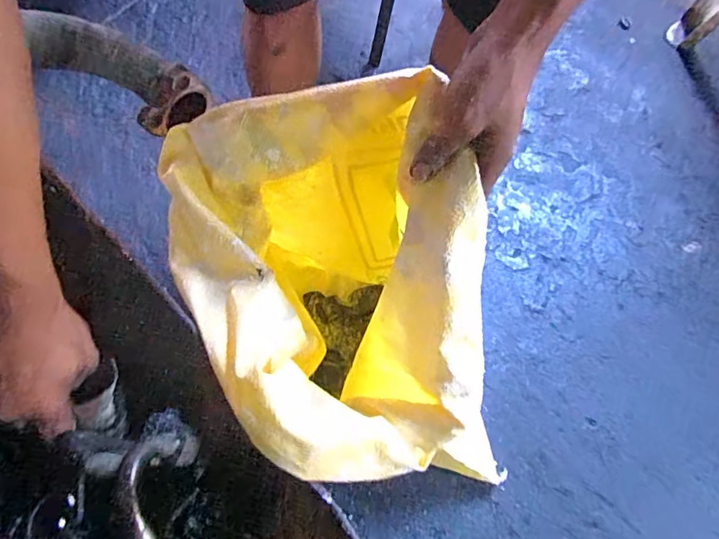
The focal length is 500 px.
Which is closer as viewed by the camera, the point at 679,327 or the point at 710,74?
the point at 679,327

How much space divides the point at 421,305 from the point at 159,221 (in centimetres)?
77.3

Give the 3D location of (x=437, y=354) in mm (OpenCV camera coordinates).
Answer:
(61, 67, 392)

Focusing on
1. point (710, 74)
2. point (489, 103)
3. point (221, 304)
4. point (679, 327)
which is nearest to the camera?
point (489, 103)

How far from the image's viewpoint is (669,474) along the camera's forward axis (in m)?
0.838

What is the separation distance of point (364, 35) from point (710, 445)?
1.061m

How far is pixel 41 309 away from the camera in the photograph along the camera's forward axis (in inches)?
13.59

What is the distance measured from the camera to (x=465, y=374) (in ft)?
1.284

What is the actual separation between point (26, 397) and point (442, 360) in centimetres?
30.4

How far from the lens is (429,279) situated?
38.8cm

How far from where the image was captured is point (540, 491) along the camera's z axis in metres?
0.801

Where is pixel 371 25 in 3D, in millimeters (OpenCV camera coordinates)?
(27, -553, 1134)

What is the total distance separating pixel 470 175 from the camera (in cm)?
36.9

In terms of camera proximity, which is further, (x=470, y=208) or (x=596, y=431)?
(x=596, y=431)

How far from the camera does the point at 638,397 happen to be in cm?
87.6

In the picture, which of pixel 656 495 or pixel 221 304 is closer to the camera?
pixel 221 304

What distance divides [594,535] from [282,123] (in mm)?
769

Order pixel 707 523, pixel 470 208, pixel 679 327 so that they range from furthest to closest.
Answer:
1. pixel 679 327
2. pixel 707 523
3. pixel 470 208

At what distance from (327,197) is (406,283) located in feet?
0.889

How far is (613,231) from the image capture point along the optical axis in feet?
3.228

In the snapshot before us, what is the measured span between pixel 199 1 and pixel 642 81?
3.398 ft

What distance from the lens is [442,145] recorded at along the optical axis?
35.6 cm

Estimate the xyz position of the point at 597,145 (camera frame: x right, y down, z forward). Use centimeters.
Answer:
(50.4, -26.3, 106.2)
